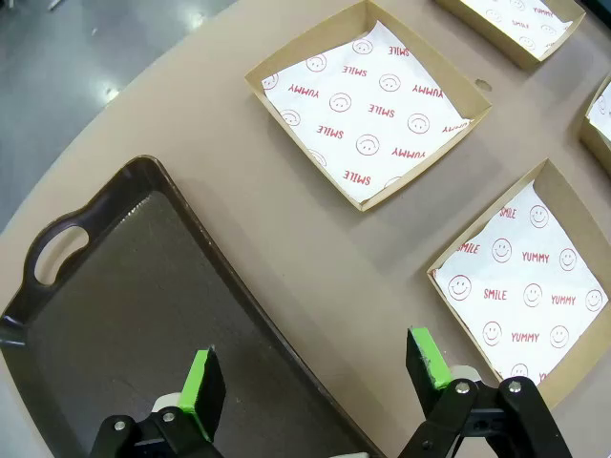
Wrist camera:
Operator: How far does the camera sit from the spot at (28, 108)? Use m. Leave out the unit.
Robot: 1.13
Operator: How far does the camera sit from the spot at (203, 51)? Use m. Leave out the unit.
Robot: 0.30
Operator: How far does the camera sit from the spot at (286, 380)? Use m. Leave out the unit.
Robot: 0.24
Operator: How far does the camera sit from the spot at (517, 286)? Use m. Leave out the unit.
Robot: 0.23
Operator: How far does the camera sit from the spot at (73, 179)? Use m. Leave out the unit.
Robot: 0.30
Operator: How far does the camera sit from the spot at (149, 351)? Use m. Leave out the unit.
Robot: 0.25
